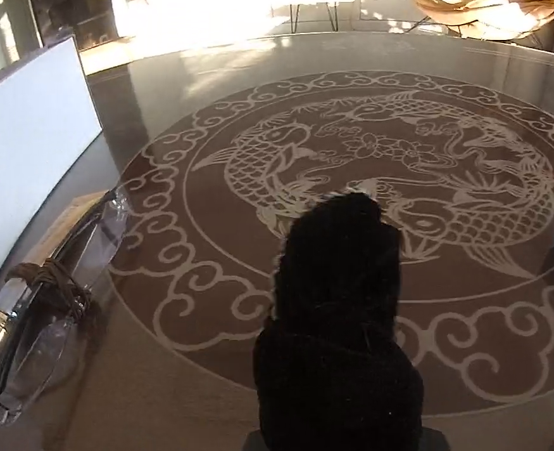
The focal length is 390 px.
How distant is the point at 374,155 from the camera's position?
240mm

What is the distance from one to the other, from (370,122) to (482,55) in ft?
0.889

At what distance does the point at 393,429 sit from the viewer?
0.070 m

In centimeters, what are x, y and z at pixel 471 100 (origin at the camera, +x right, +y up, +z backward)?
(16.3, 11.6, -29.9)

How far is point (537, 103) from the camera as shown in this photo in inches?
11.73

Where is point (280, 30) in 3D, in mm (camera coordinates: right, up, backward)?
(-22, 1375, -2503)

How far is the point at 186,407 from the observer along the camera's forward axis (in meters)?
0.131

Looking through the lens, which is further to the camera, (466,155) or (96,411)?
(466,155)

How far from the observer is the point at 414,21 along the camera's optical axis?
2274 millimetres

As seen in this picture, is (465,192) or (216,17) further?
(216,17)

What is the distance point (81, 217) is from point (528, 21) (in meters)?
2.002

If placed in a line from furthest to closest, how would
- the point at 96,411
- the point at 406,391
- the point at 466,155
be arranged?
the point at 466,155, the point at 96,411, the point at 406,391

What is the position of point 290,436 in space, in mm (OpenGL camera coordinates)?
(2, -46, -76)

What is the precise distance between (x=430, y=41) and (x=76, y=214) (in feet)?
1.523

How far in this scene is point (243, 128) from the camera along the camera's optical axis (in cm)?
29.1

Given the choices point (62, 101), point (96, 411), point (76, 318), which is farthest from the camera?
point (62, 101)

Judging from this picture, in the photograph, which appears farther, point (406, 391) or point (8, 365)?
point (8, 365)

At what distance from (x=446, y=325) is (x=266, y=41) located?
47.9cm

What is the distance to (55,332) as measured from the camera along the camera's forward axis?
16.8 cm

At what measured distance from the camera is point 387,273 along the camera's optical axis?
10.0 cm

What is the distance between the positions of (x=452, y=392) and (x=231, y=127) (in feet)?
0.800

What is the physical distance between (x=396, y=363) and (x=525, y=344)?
88 millimetres

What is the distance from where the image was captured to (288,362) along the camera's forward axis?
0.084m
